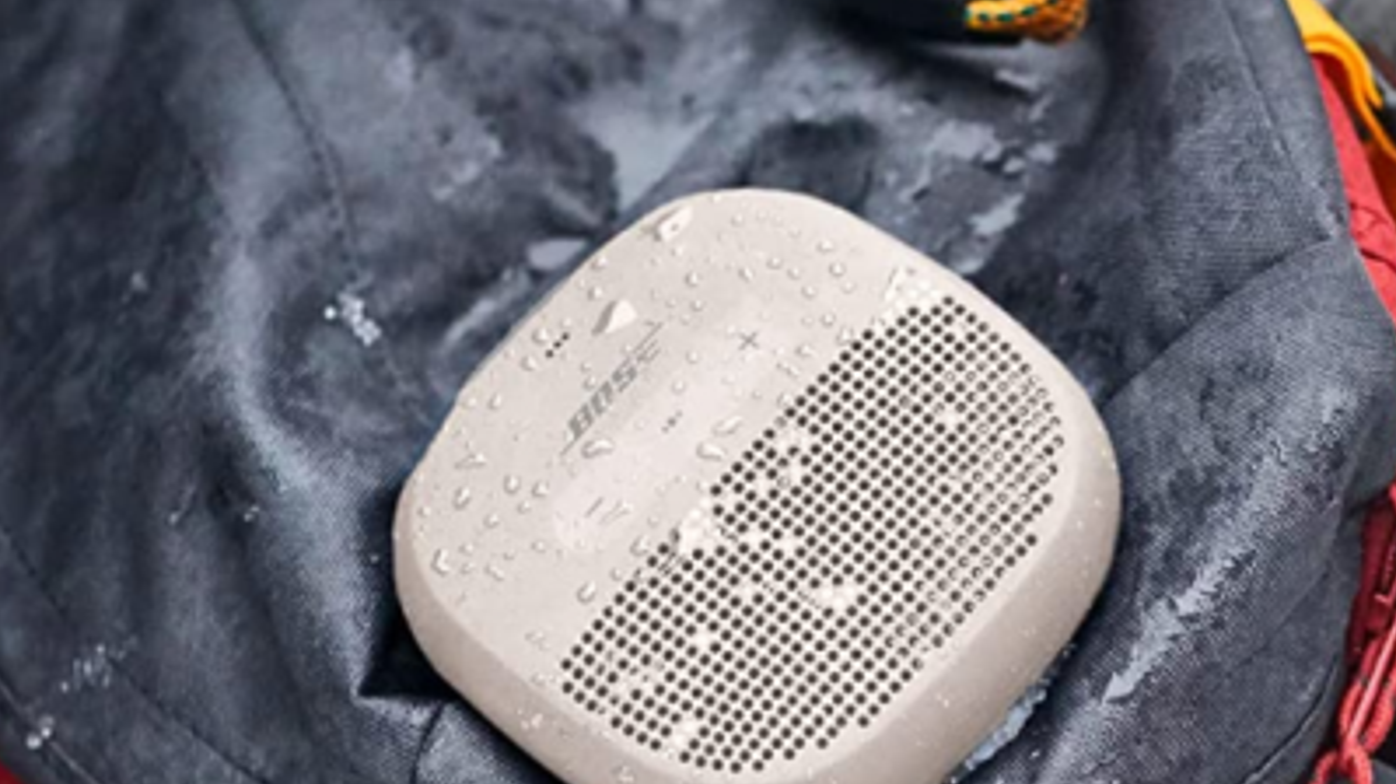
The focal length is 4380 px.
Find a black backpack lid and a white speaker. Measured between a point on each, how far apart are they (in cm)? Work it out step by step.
Black backpack lid: pixel (421, 145), depth ≈ 67.5 cm
White speaker: pixel (757, 530), depth ≈ 61.5 cm
Difference across the image ≈ 8.3 cm
Depth difference = 67.5 - 61.5 = 6.0 cm
Total distance = sqrt(difference across the image^2 + depth difference^2) = sqrt(8.3^2 + 6.0^2) = 10.2 cm
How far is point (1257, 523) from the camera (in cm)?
61.0
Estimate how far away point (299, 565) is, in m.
0.63
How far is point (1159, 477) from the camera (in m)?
0.62
